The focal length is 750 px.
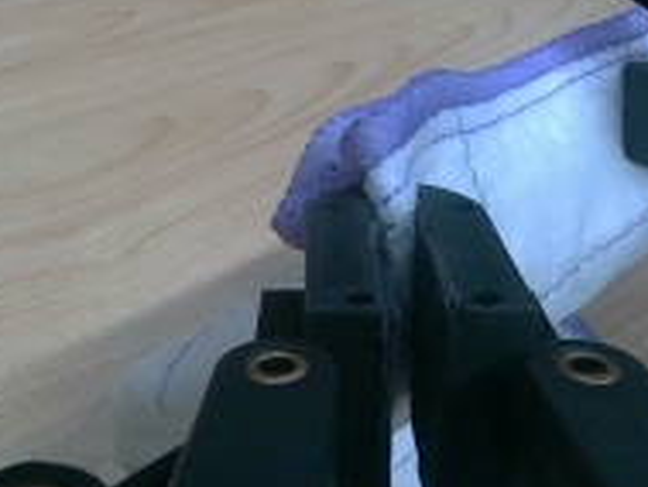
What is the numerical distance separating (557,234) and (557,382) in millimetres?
79

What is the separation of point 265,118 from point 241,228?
0.189 feet

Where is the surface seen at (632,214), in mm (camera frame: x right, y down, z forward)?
(66, -6, 160)

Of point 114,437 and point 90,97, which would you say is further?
point 90,97

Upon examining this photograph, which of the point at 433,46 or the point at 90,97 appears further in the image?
the point at 433,46

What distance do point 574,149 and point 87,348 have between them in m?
0.13

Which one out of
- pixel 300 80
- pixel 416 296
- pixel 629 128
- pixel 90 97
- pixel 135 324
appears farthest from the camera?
pixel 300 80

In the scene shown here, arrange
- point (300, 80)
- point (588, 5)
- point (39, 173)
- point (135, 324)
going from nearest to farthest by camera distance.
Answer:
point (135, 324), point (39, 173), point (300, 80), point (588, 5)

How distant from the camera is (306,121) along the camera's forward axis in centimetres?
28.1

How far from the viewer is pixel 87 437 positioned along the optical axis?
178 mm

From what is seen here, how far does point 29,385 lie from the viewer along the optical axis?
0.601ft

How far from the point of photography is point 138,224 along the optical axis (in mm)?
226

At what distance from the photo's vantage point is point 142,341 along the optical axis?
0.655ft

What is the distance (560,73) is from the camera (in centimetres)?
15.1

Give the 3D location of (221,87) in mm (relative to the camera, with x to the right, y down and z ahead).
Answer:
(-39, -59, 281)

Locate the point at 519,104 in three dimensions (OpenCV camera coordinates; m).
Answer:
(0.037, -0.027, 0.142)

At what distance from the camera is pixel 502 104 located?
0.14 metres

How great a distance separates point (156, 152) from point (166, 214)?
1.12 inches

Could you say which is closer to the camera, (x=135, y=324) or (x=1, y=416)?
(x=1, y=416)

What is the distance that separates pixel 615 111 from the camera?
0.522 ft

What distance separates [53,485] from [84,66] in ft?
0.76

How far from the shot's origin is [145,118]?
0.26m
